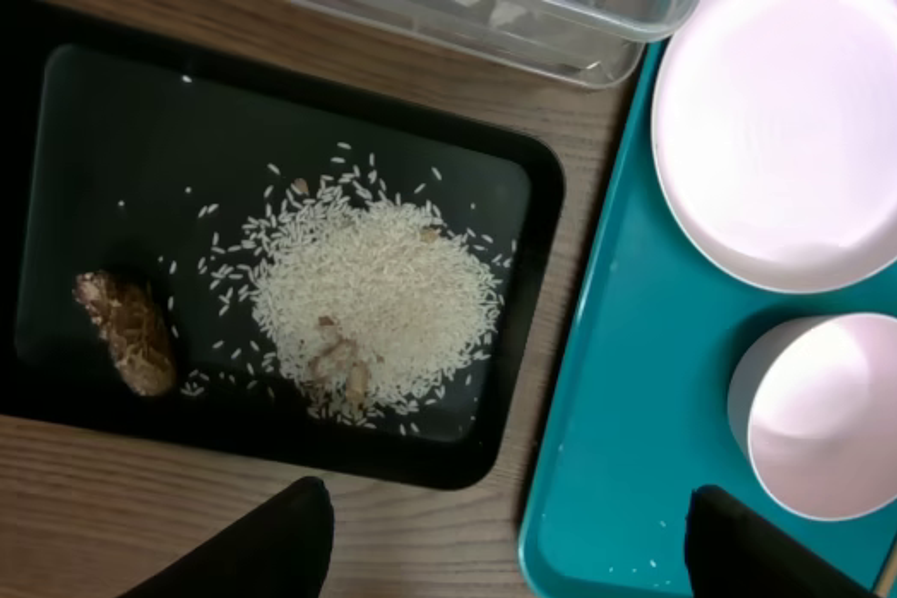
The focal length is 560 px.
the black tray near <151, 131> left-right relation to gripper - left
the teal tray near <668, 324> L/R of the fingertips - right
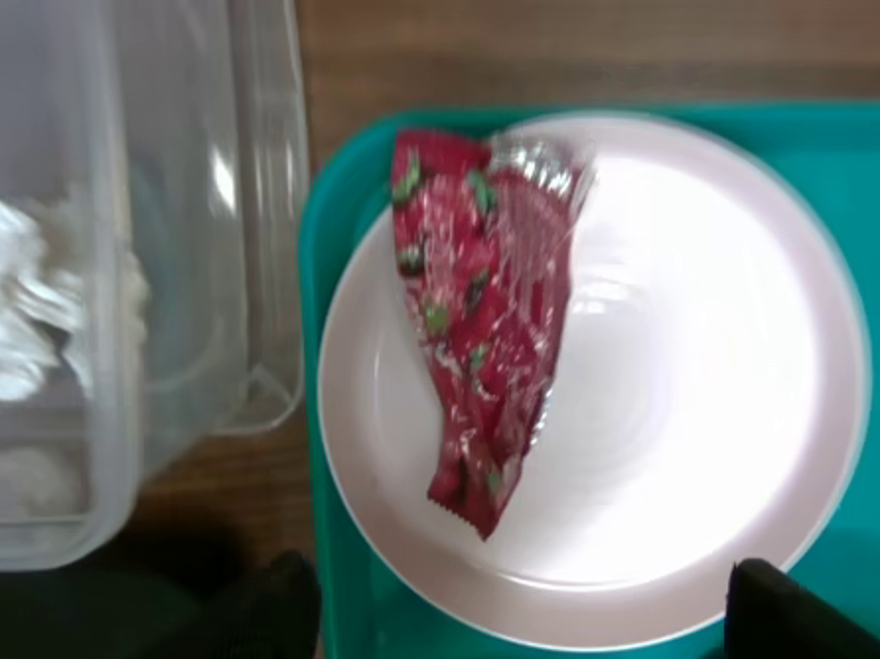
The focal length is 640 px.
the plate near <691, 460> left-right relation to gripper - right
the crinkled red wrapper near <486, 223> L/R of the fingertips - left
